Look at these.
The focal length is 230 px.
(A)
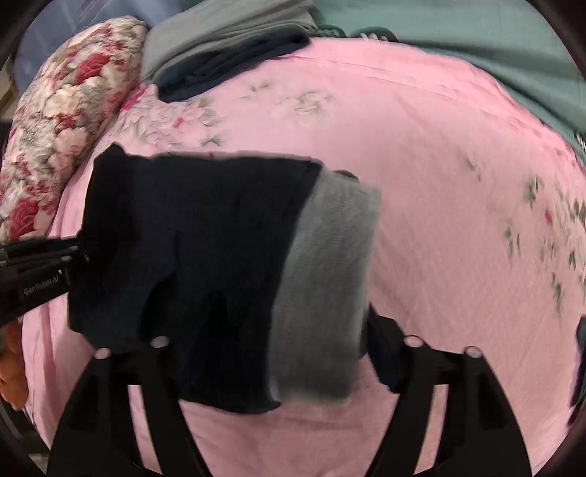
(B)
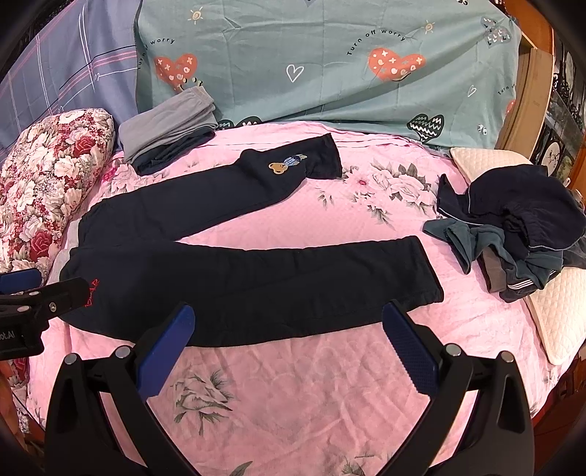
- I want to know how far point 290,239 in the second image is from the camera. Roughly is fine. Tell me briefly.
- Approximately 355 mm.
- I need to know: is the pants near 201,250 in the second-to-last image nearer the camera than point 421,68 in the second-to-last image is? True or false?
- true
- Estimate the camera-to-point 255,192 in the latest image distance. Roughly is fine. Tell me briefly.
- The depth is 405 mm.
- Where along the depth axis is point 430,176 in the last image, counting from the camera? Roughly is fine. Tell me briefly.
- It's about 492 mm away.
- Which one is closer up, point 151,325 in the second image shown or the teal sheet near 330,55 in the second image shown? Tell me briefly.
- Going with point 151,325 in the second image shown.
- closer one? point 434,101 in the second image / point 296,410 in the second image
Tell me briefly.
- Pretty sure it's point 296,410 in the second image.
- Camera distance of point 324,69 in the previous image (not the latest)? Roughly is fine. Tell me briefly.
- It's roughly 215 mm from the lens.
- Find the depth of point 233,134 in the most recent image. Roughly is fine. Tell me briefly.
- Somewhere near 515 mm.
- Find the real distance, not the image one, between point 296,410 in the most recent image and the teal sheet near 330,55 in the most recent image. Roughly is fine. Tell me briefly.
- Straight line: 685 mm.
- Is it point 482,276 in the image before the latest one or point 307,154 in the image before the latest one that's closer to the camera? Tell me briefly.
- Point 482,276 in the image before the latest one is closest.
